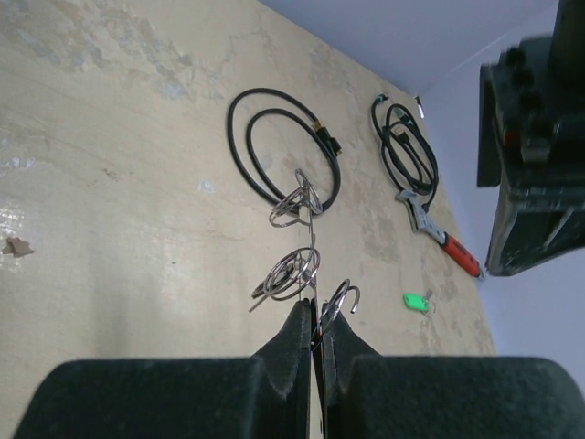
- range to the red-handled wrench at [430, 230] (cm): 63.2
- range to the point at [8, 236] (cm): 27.4
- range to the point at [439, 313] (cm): 57.1
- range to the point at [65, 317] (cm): 27.6
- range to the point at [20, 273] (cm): 27.0
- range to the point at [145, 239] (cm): 33.4
